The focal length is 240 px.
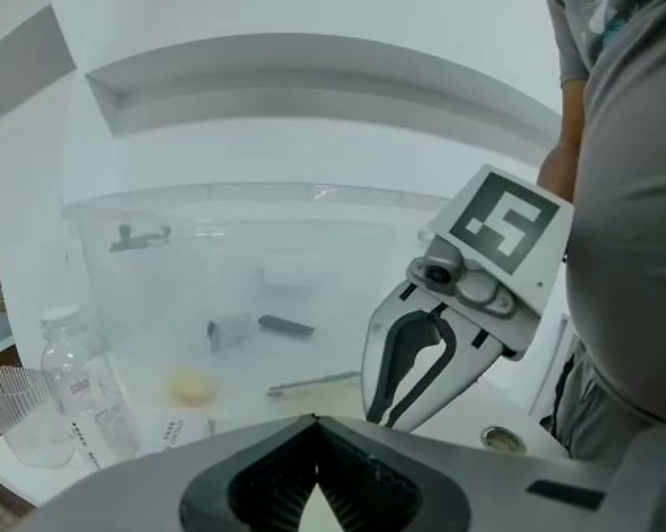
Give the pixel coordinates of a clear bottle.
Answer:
(80, 374)

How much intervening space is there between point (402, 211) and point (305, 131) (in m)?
0.522

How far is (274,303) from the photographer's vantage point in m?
0.486

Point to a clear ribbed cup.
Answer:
(21, 418)

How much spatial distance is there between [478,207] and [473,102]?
2.800ft

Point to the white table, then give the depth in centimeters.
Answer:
(472, 411), 30.3 centimeters

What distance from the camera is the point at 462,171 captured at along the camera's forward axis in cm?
71.9

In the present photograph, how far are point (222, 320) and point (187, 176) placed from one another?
439mm

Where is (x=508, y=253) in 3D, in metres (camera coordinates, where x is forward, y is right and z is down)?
(0.124, 0.102, -0.010)

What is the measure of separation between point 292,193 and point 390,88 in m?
0.663

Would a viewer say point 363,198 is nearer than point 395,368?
No

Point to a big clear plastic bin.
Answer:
(128, 262)

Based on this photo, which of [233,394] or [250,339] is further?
[250,339]

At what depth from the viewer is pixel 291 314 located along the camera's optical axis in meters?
0.490

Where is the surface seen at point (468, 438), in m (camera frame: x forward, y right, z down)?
(0.249, 0.190, 0.227)

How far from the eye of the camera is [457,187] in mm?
725

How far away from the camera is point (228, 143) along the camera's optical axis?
1.976 ft

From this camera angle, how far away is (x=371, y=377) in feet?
0.536

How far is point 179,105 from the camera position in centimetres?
55.9

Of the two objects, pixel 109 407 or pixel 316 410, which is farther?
pixel 316 410

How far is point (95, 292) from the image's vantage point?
298mm
